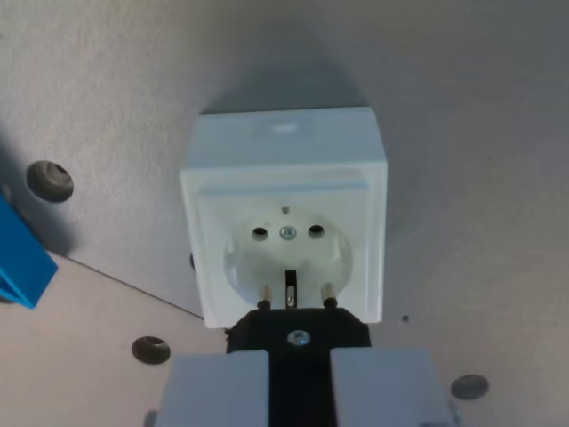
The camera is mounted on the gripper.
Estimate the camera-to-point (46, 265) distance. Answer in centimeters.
Approx. 21.5 cm.
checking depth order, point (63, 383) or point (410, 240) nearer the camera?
Point (410, 240).
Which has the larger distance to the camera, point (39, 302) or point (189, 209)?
Point (39, 302).
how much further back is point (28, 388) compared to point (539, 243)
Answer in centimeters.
Approx. 5.0 cm.
